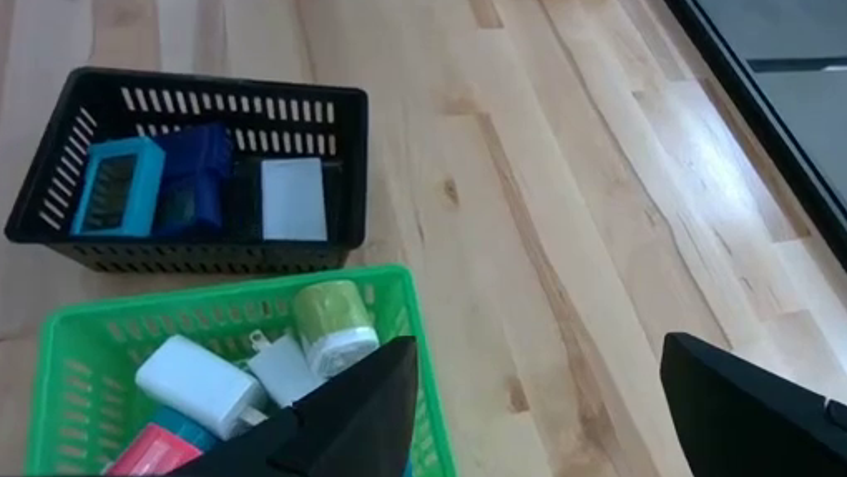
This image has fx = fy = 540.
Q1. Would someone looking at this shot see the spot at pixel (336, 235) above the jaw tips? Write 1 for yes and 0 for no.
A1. 1

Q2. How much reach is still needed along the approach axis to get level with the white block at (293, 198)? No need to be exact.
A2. roughly 9in

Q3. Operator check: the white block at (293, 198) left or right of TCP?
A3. left

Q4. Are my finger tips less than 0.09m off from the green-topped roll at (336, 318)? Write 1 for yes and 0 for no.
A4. 0

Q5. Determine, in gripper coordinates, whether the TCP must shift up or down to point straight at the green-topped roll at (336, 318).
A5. down

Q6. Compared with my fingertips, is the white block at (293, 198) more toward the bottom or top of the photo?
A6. top

